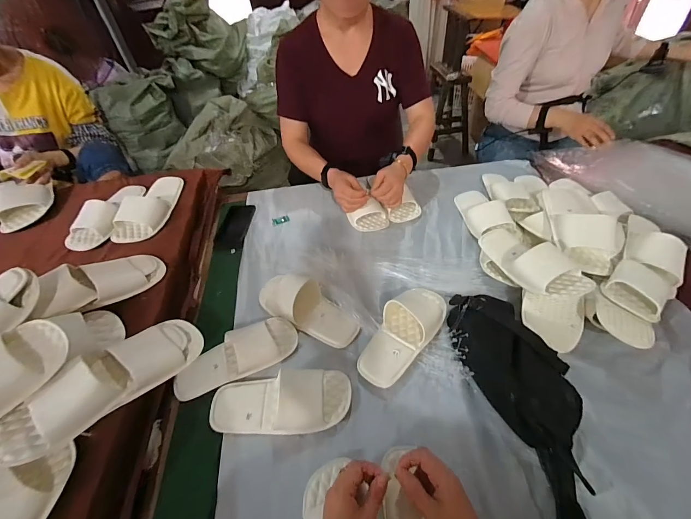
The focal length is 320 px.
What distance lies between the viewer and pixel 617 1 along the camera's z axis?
2.992 feet

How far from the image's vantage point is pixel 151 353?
1.619 feet

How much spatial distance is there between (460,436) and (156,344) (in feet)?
1.630

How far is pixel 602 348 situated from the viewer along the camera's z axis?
58.5 cm

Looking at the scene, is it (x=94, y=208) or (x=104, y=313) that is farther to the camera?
(x=94, y=208)

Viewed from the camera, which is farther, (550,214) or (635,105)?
(635,105)

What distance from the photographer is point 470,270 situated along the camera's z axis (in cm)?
72.6

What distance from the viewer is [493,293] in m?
0.679

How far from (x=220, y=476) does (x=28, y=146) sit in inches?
45.44

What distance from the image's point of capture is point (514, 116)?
3.465 ft

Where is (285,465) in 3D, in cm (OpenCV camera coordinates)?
(-9.2, 31.5, 49.1)

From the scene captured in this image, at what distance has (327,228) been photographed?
848 millimetres

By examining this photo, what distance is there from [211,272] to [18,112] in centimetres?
83.8

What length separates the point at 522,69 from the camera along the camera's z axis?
99.8cm

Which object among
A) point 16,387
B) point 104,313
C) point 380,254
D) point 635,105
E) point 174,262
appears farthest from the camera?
point 635,105

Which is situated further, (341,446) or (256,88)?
(256,88)

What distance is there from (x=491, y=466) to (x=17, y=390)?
25.78 inches

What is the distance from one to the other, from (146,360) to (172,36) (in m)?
2.405

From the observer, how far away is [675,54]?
4.281ft

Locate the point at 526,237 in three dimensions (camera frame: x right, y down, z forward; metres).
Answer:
(0.444, -0.054, 0.786)

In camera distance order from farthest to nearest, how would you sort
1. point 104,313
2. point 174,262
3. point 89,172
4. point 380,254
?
point 89,172
point 380,254
point 174,262
point 104,313

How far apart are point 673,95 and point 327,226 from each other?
5.289 feet

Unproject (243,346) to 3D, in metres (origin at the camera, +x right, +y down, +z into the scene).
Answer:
(-0.183, 0.154, 0.572)
